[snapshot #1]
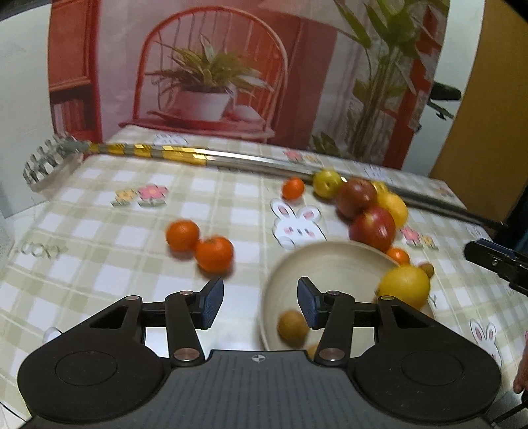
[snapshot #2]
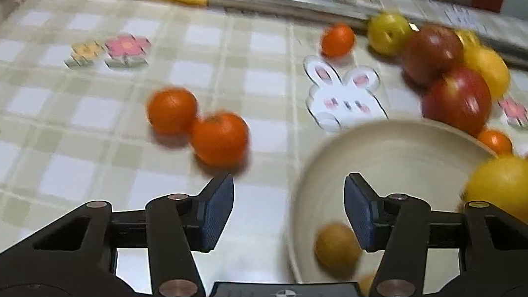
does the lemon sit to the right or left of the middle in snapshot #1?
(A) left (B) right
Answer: B
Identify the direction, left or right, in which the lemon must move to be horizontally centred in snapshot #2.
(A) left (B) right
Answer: A
